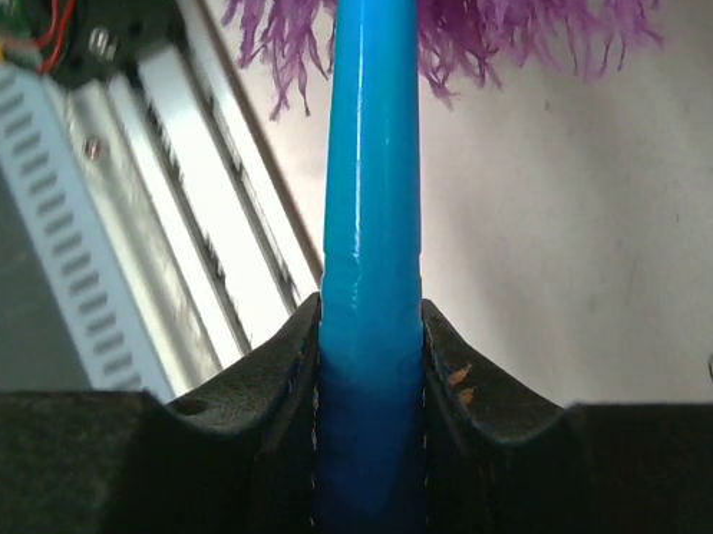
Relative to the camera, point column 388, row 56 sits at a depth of 11.7 cm.
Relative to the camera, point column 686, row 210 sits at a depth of 22.7 cm.
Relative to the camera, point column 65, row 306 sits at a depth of 28.8 cm.
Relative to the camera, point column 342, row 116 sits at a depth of 11.7 cm.
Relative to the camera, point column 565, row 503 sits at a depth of 4.1 cm.
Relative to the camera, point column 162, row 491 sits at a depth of 4.5 cm.
